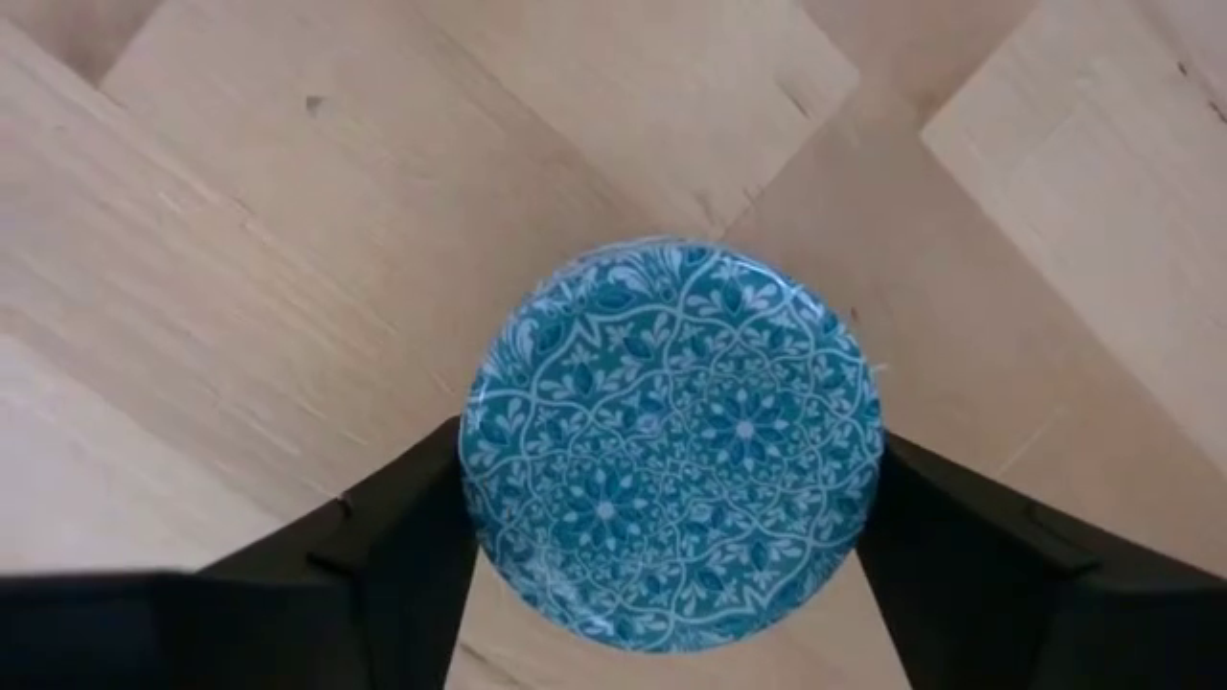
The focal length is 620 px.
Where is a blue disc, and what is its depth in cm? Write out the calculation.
Location: (671, 432)
Edges: (578, 633), (762, 265)
Apparent span = √((762 - 578)² + (633 - 265)²) = 411 px
Actual span ≈ 5.8 cm
Depth = focal length × actual span / apparent span = 620 × 5.8 / 411 = 8.7 cm
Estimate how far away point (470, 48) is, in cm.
10.8
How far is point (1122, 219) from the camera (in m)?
0.125
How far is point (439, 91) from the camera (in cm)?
10.9
